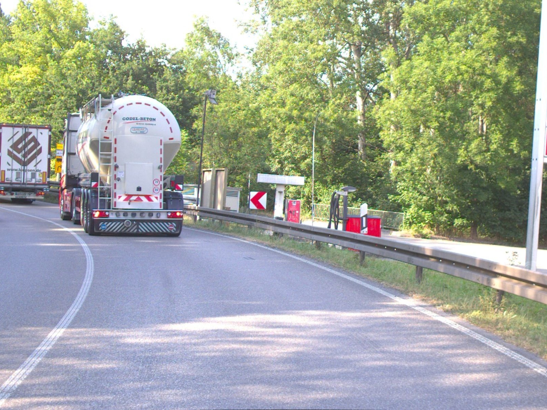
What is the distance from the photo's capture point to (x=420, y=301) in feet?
50.8

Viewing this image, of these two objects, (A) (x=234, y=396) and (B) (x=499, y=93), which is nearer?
(A) (x=234, y=396)

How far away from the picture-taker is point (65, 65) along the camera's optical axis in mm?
75261

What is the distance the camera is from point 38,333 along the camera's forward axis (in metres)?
11.8

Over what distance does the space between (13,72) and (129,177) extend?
51.5 meters

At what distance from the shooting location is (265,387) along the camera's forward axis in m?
8.84

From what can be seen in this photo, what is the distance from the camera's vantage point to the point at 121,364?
32.6 ft

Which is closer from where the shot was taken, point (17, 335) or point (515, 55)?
point (17, 335)

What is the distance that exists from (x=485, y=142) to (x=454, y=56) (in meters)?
4.75

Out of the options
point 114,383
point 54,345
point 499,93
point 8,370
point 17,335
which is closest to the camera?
point 114,383

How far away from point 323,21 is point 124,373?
207ft

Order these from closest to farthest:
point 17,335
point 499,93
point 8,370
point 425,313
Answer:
point 8,370 < point 17,335 < point 425,313 < point 499,93

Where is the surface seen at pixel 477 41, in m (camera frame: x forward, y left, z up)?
(60.49, -10.53, 8.39)

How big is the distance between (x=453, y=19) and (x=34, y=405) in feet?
182

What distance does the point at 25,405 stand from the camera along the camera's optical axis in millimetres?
7999

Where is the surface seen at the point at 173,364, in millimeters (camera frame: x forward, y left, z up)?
(9913, 841, -1341)

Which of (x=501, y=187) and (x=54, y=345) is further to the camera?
(x=501, y=187)

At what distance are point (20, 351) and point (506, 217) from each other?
5401 cm

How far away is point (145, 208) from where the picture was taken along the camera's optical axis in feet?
101

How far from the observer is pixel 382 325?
12.8 m

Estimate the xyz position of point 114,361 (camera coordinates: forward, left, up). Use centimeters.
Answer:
(1002, 136, -133)

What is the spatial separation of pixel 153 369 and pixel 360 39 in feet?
202

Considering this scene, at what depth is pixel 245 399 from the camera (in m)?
8.35
